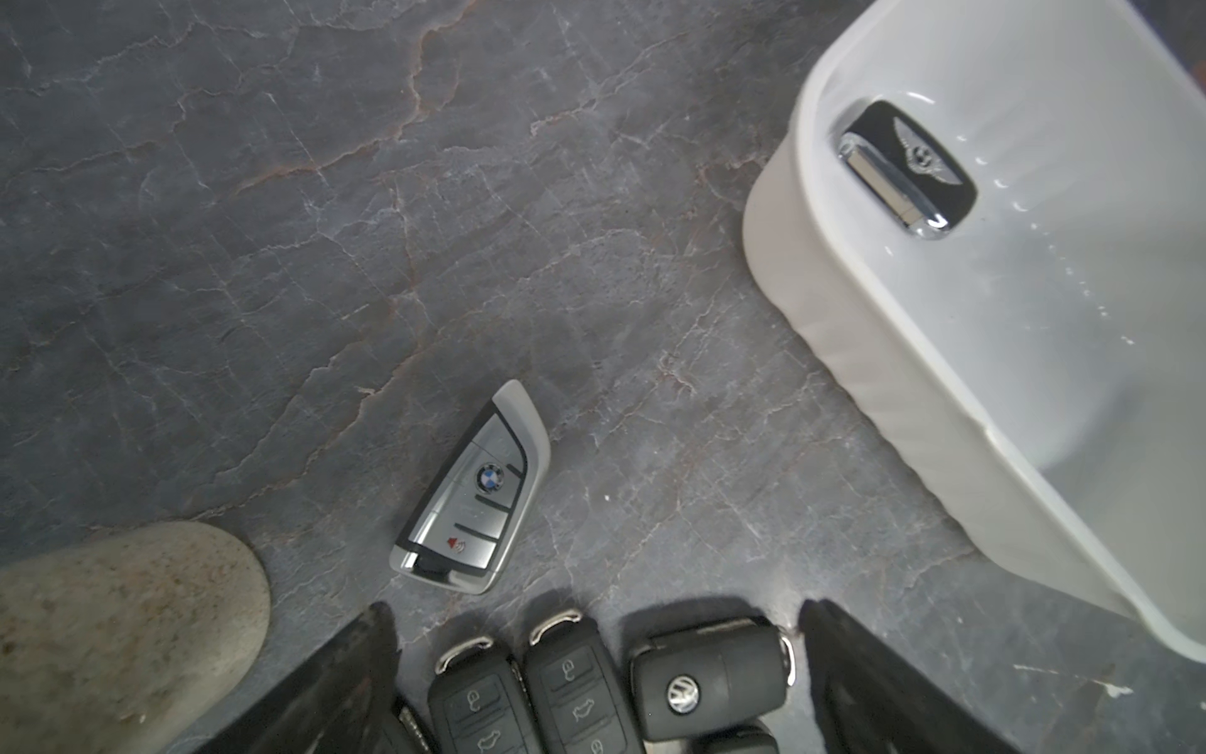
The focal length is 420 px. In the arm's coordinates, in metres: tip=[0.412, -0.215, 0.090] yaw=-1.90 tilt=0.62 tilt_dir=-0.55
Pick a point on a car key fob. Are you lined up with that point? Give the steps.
Car key fob: at (454, 543)
Going straight down, the gripper lands at: (568, 539)
Gap right in the picture ≈ -0.043 m
Gap up in the picture ≈ 0.002 m
Picture right, in the arm's axes = (cos(yaw), sin(yaw)) = (cos(-1.90), sin(-1.90)) = (-0.323, -0.946)
Picture up, in the arm's axes = (-sin(yaw), cos(yaw)) = (0.946, -0.323)
Move = gap right × picture right + gap up × picture up = -0.043 × (-0.323, -0.946) + 0.002 × (0.946, -0.323) = (0.016, 0.040) m
Goal = tip + move = (0.412, -0.215) + (0.016, 0.040) = (0.428, -0.175) m
Distance to move = √(0.016² + 0.040²) = 0.043 m
Lined up (within 0.02 m)? 0.043 ≥ 0.02, so no
